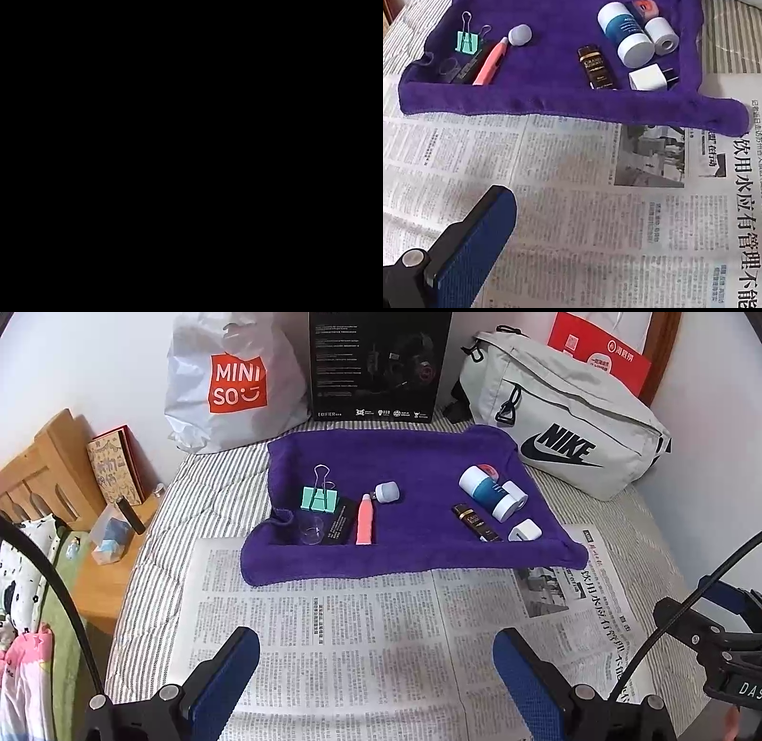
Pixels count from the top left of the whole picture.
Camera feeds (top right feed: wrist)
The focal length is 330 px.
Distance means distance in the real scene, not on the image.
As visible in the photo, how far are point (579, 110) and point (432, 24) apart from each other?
13.40 inches

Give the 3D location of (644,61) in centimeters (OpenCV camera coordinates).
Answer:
(7.3, -9.5, 31.8)

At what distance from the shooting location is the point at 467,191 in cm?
31.5

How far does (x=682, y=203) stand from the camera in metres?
0.256

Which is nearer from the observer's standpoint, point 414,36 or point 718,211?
point 718,211

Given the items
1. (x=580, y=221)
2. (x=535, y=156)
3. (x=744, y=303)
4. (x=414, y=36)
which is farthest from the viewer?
(x=414, y=36)

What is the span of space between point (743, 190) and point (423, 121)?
360 mm

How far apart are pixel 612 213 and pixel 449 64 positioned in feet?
0.931

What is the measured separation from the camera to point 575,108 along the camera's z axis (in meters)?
0.304

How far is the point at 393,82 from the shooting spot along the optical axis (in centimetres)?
42.3

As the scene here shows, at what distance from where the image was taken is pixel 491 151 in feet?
1.086

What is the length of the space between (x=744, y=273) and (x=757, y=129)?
132 mm

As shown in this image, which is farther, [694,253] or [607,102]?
[607,102]

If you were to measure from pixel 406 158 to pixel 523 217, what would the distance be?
17.7 cm

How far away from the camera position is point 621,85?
0.319m

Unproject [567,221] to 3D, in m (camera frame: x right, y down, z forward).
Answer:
(-0.006, 0.058, 0.276)

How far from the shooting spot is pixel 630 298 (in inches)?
9.10

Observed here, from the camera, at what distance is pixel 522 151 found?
320 millimetres

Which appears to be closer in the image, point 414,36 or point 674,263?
point 674,263

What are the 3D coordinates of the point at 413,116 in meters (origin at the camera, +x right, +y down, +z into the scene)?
(-0.209, -0.038, 0.386)

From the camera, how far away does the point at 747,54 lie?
30.3 cm

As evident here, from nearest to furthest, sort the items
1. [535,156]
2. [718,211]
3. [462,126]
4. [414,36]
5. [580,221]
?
[718,211]
[580,221]
[535,156]
[462,126]
[414,36]

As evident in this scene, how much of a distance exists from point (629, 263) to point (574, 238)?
0.164ft
